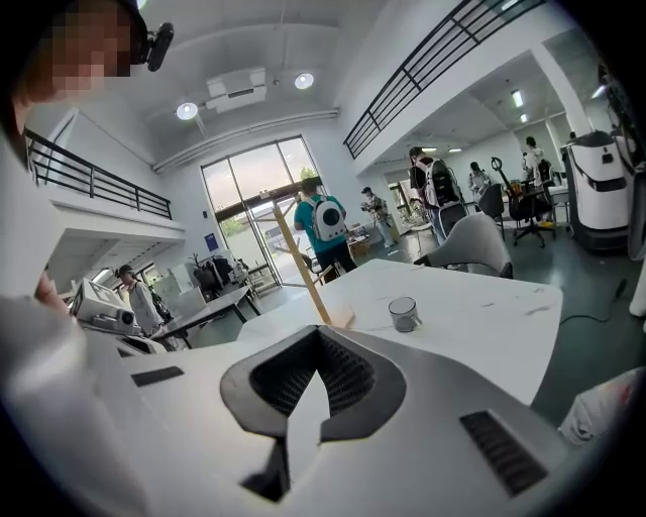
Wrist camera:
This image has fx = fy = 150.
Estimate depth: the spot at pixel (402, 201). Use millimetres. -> 4862 millimetres
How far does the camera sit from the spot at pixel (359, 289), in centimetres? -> 52.7 centimetres
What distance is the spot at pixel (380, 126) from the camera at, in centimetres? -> 305.7 centimetres
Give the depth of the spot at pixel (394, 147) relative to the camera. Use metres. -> 3.250 metres
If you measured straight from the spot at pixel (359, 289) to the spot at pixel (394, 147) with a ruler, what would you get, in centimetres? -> 433.4 centimetres
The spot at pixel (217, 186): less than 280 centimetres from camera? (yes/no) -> No
